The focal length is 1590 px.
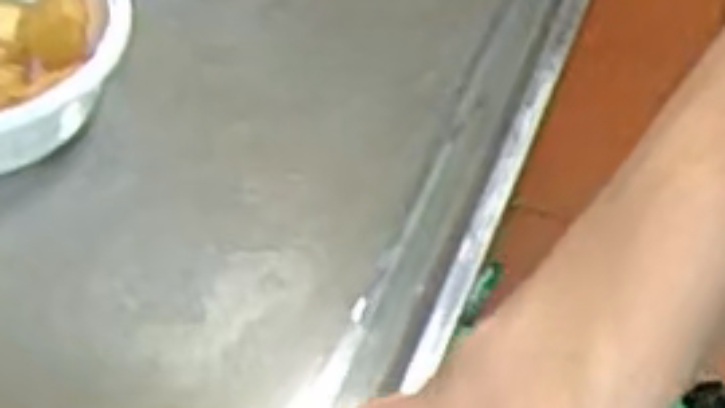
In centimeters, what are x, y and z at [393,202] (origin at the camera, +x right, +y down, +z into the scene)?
(1.6, -0.1, 81.0)

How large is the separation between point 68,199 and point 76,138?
0.052m

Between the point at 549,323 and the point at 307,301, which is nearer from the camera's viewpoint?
the point at 549,323

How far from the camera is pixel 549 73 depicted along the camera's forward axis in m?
0.809

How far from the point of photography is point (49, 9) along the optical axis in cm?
87.3

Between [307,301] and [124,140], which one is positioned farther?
[124,140]

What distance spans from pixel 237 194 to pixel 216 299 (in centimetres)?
7.6

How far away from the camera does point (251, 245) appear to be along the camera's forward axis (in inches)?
31.40

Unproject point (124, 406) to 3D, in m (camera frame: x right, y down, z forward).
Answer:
(-0.106, 0.091, 0.722)

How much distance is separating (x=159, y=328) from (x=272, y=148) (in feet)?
0.441

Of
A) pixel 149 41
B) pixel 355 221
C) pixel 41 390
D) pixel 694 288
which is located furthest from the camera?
pixel 149 41

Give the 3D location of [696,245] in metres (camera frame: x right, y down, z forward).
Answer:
(0.077, 0.010, 0.362)

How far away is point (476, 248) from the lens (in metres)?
0.713

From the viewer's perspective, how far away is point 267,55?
902 millimetres

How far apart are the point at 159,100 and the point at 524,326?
0.530 m

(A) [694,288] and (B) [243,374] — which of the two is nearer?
(A) [694,288]

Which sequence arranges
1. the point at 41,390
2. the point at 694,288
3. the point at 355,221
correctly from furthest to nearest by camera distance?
the point at 355,221, the point at 41,390, the point at 694,288

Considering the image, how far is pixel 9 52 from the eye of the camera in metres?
0.870

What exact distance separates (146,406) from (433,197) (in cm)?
17.5

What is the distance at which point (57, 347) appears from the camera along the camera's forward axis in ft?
2.450

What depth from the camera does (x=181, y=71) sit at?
2.886 ft

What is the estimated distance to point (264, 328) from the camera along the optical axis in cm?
75.1

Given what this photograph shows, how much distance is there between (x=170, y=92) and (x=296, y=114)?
0.233ft
